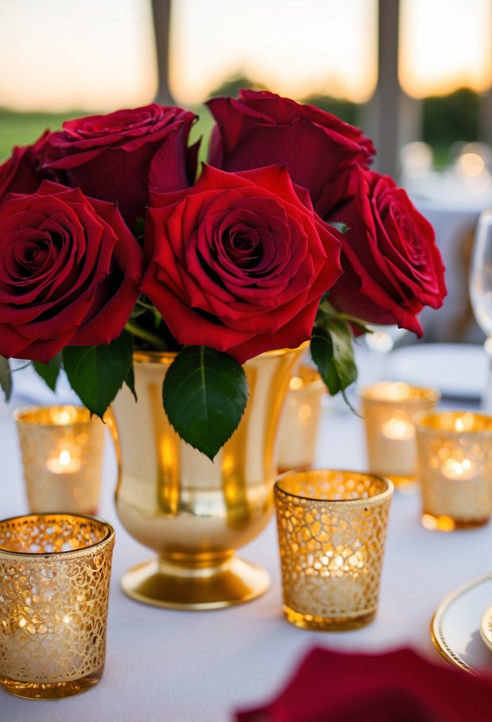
The distance between the lens and the vase pedestal base near (194, 584) is 66.7 centimetres.
The distance from the red rose near (238, 262) to the gold vase near (198, 487) is 13.2 centimetres.
The depth of the gold votive candle holder near (332, 545) is 62.3 centimetres.
The distance of the vase pedestal base near (194, 584) from the gold votive candle holder near (332, 545) is about 8.4 centimetres.
The estimated distance from point (305, 380) to the vase rim near (173, 354) is 24.8 centimetres.
The camera's distance to the gold vase near (198, 487) comes out to 64.9 centimetres.
